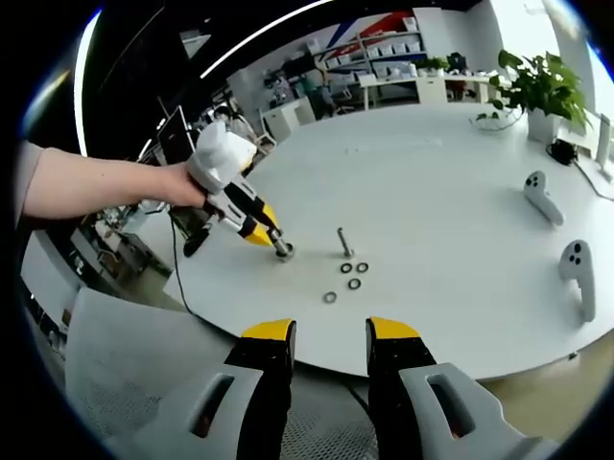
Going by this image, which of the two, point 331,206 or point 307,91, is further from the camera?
point 307,91

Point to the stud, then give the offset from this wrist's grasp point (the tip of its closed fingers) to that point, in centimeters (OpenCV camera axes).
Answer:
(343, 241), offset (2.0, -4.0, 16.8)

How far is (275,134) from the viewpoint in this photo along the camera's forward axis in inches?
130.12

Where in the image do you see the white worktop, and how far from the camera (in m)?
(451, 192), 0.336 m

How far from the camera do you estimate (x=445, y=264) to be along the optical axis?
0.24 meters

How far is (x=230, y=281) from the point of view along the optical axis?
37.4cm

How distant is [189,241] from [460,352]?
68.0cm

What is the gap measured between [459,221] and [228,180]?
1.146 ft

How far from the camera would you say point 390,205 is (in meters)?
0.37

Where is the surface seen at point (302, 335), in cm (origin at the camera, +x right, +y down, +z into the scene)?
(-2.7, 14.2, 24.8)

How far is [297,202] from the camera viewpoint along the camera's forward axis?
19.30 inches

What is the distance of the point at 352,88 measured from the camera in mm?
4009

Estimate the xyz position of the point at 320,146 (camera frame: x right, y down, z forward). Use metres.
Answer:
(-0.006, -0.331, 0.748)

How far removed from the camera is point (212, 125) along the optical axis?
0.19 metres

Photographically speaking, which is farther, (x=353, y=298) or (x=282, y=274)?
(x=282, y=274)

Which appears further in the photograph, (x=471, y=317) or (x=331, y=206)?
(x=331, y=206)

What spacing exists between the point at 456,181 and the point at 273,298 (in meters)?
0.42

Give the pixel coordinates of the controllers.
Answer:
(540,197)

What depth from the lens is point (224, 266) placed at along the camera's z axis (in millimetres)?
415

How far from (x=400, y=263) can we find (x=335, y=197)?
0.744 feet
